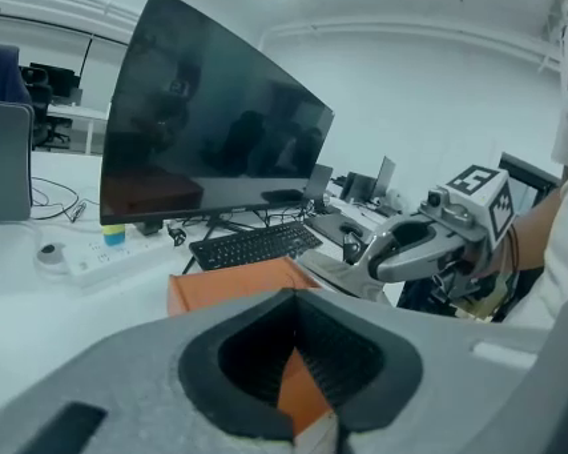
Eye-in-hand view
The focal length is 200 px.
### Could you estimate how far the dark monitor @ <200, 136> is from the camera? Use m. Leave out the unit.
0.336

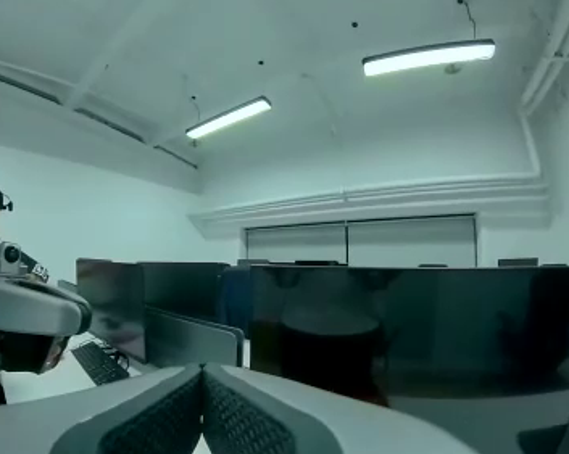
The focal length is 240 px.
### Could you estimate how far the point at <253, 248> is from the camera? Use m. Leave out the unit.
4.415

